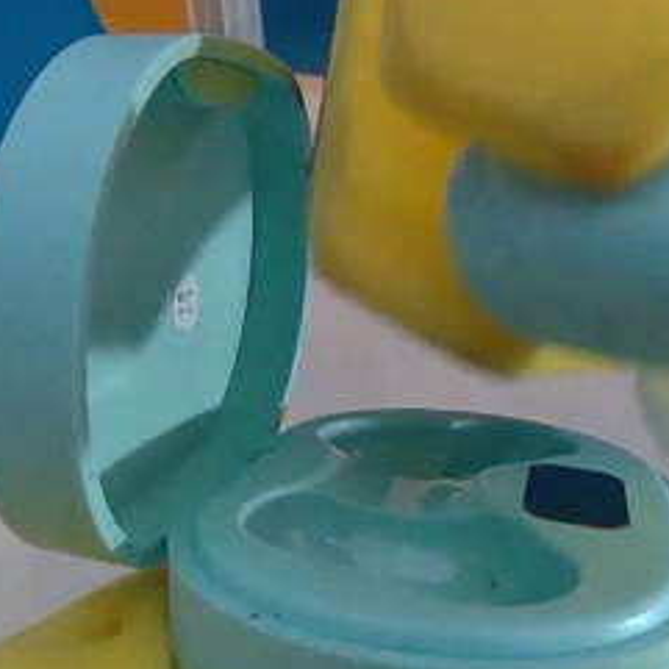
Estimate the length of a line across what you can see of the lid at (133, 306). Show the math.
True size ≈ 3.6 cm
Endpoints: (98, 556), (172, 39)
Size in the image = √((172 − 98)² + (556 − 39)²) = 522 px
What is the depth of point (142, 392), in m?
0.10
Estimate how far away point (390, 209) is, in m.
0.07
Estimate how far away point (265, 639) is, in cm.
6.5
